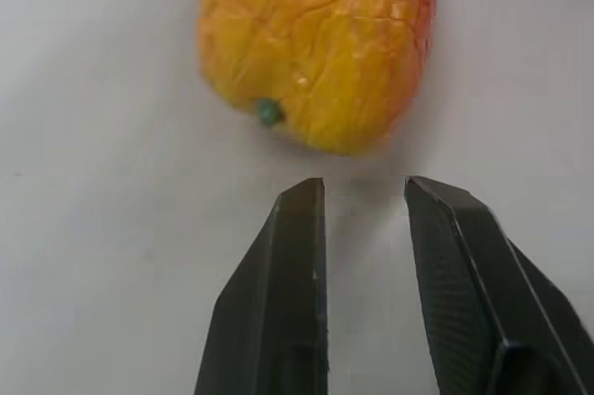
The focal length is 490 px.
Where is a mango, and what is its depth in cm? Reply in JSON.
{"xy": [316, 21], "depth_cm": 9.3}
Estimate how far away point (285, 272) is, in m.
0.067
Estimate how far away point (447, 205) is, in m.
0.079
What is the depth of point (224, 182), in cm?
11.5
